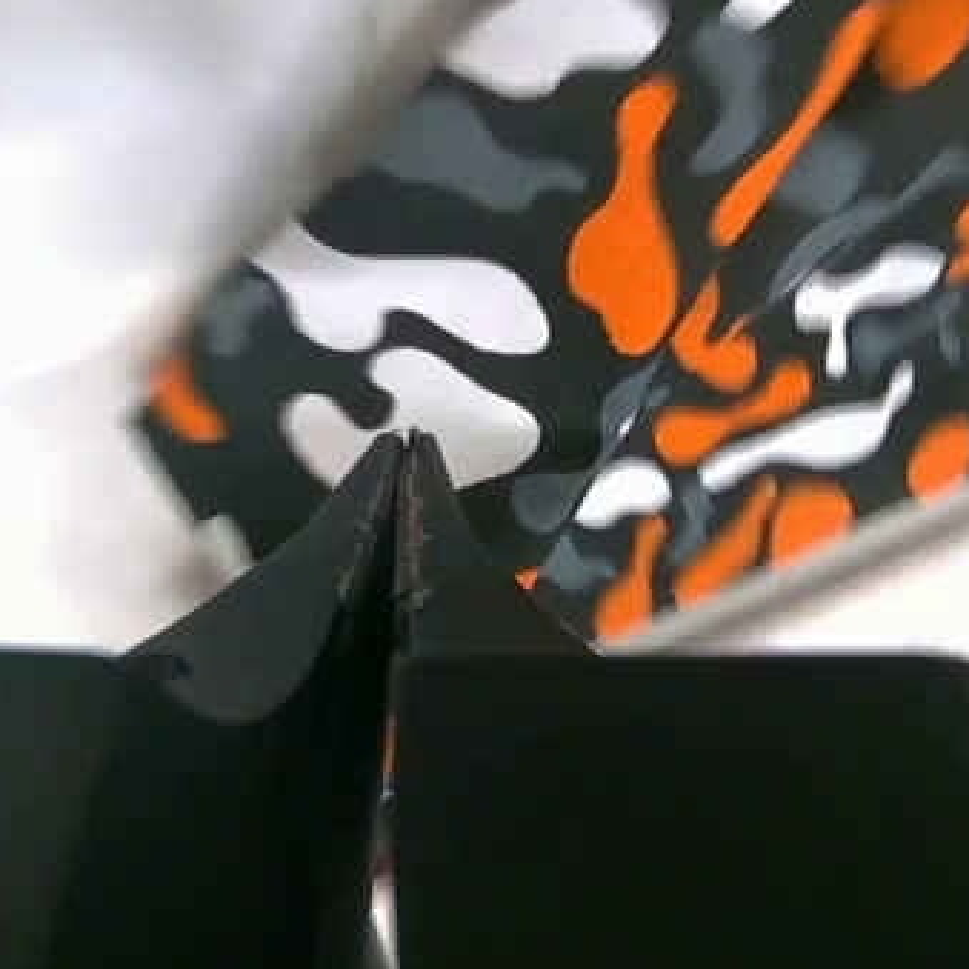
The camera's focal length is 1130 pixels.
- Is the gripper more to the left than the fabric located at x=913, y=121 is? Reply YES or NO.
- YES.
- If the end effector travels 5 cm straight along where it's pointed, does it stop short of the fabric? Reply YES or NO.
- YES.
